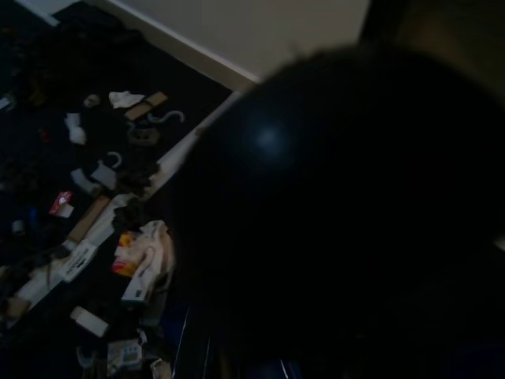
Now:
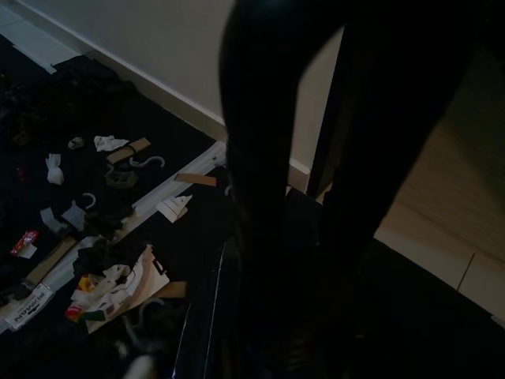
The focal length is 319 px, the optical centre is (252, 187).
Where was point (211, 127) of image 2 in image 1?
[226, 77]
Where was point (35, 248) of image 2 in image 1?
[72, 207]
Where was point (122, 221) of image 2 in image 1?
[150, 178]
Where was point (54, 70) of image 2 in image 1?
[57, 21]
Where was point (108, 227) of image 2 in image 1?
[138, 185]
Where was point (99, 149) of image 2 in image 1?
[115, 106]
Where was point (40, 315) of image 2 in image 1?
[87, 269]
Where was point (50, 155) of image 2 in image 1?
[69, 114]
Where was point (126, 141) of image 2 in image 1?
[142, 96]
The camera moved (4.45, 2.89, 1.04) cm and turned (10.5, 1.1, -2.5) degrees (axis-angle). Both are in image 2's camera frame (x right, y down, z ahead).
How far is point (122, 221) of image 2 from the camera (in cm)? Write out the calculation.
In image 1: (150, 178)
Lens distortion: small
Without the rotation = (150, 178) rotated by (-10.5, -1.1, 2.5) degrees = (141, 232)
Disparity in x = 141 - 122 = 19 px
Pixels from centre = 141 - 252 = -111 px
Depth = (focal length * move right - pixels from centre * move ahead) / disparity = (319 * 4.45 - (-111) * 1.04) / 19 = (1419.55 - (-115.44)) / 19 = 1534.99 / 19 = 80.8 cm
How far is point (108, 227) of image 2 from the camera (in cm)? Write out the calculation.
In image 1: (138, 185)
Lens distortion: small
Without the rotation = (138, 185) rotated by (-10.5, -1.1, 2.5) degrees = (128, 239)
Disparity in x = 128 - 108 = 20 px
Pixels from centre = 128 - 252 = -124 px
Depth = (focal length * move right - pixels from centre * move ahead) / disparity = (319 * 4.45 - (-124) * 1.04) / 20 = (1419.55 - (-128.96)) / 20 = 1548.51 / 20 = 77.4 cm
